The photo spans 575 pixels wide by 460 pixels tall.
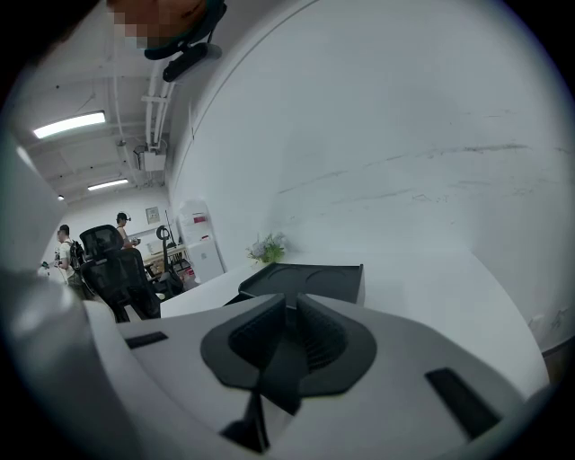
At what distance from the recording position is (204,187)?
122.9 cm

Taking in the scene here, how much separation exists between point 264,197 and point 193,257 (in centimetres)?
104.0

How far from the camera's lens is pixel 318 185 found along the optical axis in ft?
1.632

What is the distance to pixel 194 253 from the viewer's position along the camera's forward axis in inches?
45.87

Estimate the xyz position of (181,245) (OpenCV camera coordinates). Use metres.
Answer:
(-2.310, 0.355, 2.423)

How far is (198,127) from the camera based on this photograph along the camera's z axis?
1.104 meters

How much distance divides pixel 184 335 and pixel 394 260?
476 mm

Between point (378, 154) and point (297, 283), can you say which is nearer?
point (297, 283)

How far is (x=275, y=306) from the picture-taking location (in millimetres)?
84

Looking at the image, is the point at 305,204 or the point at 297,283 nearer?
the point at 297,283

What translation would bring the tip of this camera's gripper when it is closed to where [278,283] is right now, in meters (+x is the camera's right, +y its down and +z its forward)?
(-0.021, 0.061, 0.167)

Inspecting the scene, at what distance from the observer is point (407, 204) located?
1.077 feet

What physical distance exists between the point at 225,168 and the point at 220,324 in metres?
1.067

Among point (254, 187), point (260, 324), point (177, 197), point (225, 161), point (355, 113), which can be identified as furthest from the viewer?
point (177, 197)

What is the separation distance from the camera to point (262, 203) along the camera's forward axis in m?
0.718

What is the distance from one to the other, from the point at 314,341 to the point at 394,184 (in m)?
0.445

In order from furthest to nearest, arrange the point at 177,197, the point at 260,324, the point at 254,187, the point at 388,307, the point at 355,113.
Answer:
the point at 177,197 > the point at 254,187 > the point at 355,113 > the point at 388,307 > the point at 260,324

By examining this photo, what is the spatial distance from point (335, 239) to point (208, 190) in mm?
1225

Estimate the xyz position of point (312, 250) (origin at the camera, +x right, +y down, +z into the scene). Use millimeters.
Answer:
(92, 93, 589)

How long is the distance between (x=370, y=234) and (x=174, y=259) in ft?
16.218

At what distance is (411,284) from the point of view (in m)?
0.242

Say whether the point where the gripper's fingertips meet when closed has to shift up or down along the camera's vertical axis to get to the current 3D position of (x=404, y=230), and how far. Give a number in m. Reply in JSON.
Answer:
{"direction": "up", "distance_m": 0.048}

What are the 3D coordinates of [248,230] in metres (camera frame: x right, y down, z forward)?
(-0.279, 0.010, 0.866)

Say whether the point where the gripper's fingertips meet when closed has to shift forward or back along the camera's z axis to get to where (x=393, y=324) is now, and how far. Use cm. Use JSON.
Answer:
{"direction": "back", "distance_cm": 5.6}

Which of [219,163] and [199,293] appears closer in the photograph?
[199,293]

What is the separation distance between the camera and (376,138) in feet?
1.088

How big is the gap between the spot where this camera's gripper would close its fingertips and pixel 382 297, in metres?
0.262
